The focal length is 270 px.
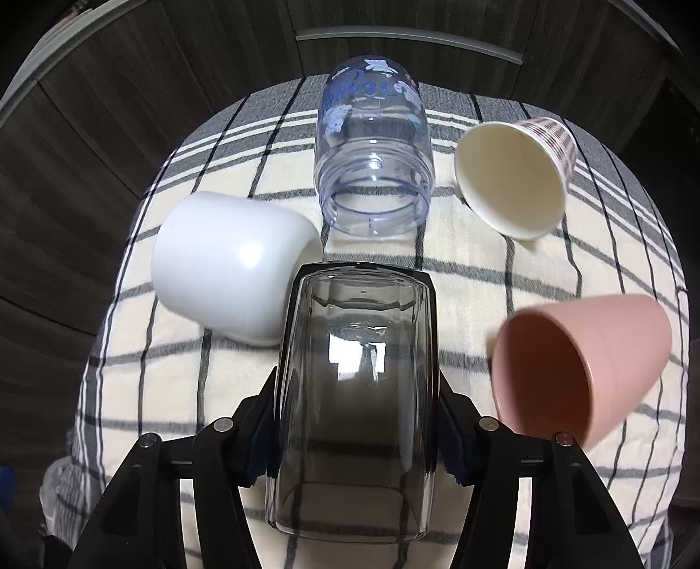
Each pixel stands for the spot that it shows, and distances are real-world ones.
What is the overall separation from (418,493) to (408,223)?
140 mm

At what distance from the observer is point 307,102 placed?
0.229 metres

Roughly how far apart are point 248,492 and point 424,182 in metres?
0.194

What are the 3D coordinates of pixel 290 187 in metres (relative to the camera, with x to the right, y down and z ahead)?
(-0.042, -0.069, 0.184)

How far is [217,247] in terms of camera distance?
94 mm

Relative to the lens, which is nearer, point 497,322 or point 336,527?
point 336,527

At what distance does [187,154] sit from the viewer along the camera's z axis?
221mm

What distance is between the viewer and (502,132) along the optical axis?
0.109m

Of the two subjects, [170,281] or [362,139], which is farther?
[362,139]

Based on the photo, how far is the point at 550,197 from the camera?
10.9 centimetres

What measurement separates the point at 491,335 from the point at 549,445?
0.277 ft

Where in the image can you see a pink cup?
(582,369)

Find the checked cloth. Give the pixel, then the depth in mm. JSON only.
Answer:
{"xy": [174, 373], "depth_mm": 141}

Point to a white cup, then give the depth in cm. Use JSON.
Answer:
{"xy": [231, 271], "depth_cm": 9.4}

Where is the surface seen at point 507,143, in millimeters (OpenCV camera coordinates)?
(82, -75, 112)

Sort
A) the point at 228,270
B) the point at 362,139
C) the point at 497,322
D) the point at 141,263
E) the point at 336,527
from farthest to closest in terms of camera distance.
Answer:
the point at 141,263 → the point at 497,322 → the point at 362,139 → the point at 228,270 → the point at 336,527

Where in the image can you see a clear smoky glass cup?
(356, 395)

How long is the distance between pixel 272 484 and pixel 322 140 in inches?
5.98

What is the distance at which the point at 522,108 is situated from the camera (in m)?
0.211

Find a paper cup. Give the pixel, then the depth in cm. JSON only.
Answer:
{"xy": [516, 173], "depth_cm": 12.2}

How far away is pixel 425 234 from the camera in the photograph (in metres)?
0.161

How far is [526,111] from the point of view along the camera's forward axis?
208 mm
